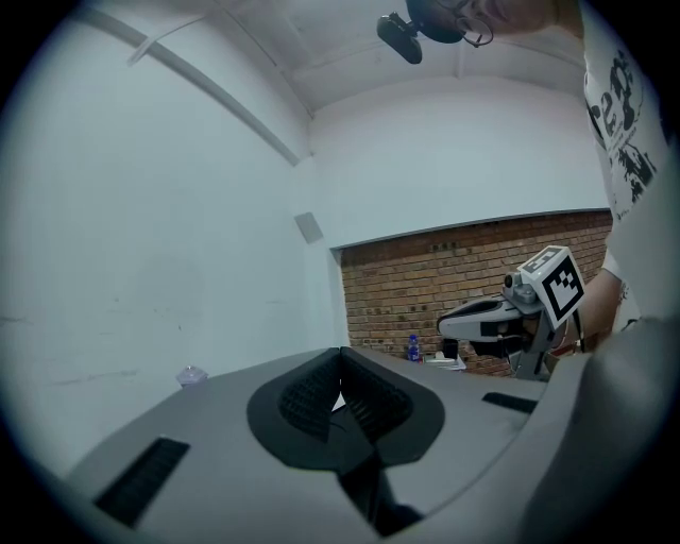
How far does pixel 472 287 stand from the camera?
3.430 ft

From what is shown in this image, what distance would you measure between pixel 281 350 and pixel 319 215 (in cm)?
103.7

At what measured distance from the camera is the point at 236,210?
2.409ft

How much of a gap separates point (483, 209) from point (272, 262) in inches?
60.99

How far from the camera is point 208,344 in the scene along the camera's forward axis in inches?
20.26

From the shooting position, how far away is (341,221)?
1.310 m

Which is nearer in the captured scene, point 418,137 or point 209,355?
point 209,355

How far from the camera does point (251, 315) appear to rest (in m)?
0.746

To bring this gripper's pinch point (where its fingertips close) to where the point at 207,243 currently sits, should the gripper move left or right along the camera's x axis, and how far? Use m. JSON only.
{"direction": "left", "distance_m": 0.588}

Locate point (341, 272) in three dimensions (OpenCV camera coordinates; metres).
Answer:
(0.011, 0.034, 1.476)

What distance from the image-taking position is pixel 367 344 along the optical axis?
132.9 cm

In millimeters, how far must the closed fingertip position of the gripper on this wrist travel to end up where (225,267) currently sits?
772

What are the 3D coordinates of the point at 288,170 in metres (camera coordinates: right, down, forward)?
(-0.439, -0.835, 1.198)

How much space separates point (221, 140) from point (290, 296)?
105.3 centimetres

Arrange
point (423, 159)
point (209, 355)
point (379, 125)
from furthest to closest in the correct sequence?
1. point (379, 125)
2. point (423, 159)
3. point (209, 355)

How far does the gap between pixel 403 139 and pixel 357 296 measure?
1.510 m

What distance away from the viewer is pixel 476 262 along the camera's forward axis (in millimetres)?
1045

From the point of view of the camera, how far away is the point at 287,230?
1.119 meters

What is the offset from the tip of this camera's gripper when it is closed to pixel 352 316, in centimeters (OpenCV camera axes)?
(9.9, 37.2, 129.5)

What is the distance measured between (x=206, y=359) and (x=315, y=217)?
3.627 feet

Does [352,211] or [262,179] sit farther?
[352,211]

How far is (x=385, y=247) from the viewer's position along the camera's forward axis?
52.87 inches

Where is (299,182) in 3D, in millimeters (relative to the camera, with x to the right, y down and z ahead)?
(-351, -741, 1246)

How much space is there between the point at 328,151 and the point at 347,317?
1.671 m

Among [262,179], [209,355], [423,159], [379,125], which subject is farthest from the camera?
[379,125]

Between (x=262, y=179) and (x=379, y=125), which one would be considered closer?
(x=262, y=179)

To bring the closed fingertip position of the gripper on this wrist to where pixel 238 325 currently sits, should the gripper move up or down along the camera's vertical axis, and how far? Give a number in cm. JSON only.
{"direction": "down", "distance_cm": 21.8}
